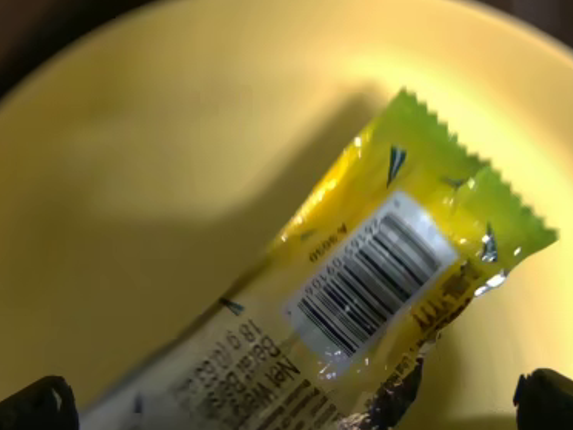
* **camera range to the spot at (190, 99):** 4.6 in
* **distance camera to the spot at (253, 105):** 4.6 in
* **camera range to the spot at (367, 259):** 3.6 in
